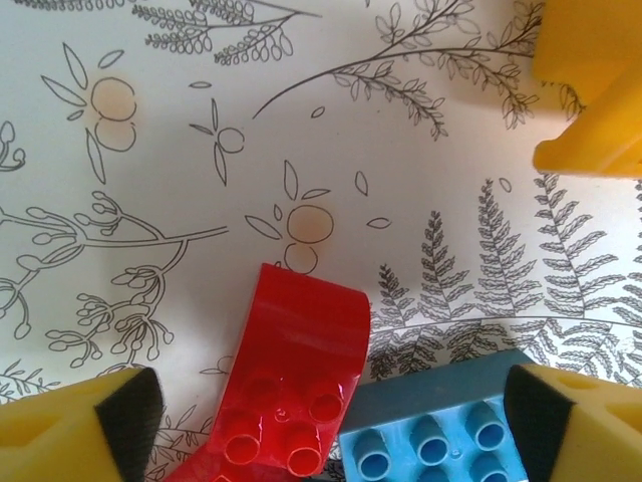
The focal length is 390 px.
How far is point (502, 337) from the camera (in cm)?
12.5
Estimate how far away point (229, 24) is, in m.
0.10
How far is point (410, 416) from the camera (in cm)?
10.6
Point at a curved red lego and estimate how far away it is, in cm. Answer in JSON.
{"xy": [291, 382], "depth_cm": 9.9}
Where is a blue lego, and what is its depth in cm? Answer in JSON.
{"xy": [442, 427], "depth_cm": 10.8}
